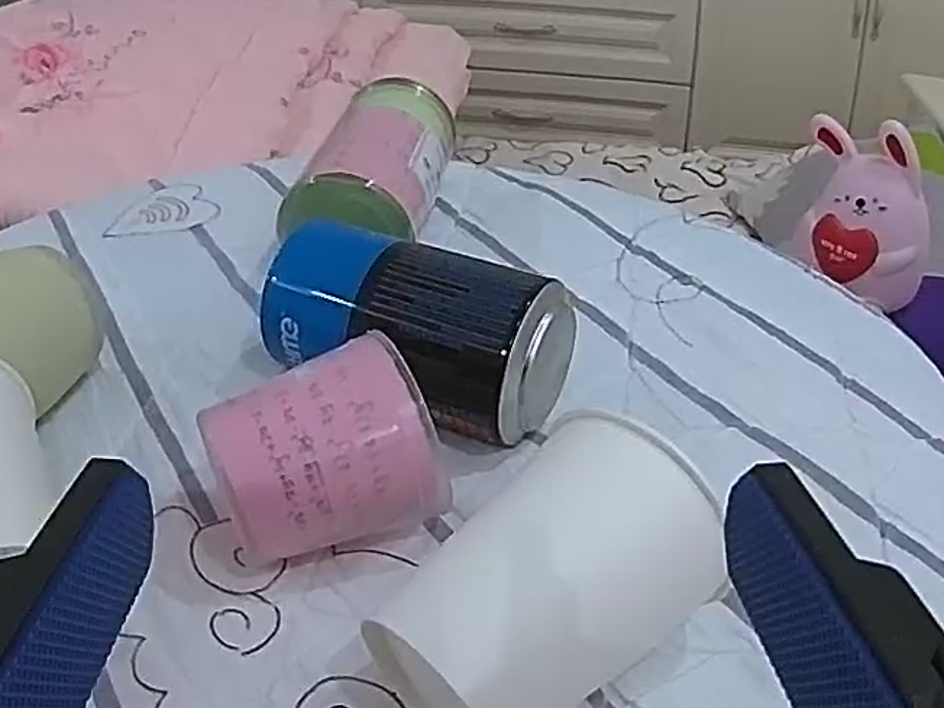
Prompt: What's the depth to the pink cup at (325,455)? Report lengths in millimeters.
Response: 265 millimeters

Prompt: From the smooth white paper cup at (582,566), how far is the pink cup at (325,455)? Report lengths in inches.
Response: 3.5 inches

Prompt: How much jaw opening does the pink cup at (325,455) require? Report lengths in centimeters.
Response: 6.8 centimeters

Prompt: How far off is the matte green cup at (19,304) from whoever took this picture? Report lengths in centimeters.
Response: 32.1 centimeters

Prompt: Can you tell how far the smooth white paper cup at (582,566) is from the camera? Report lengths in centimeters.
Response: 21.7 centimeters

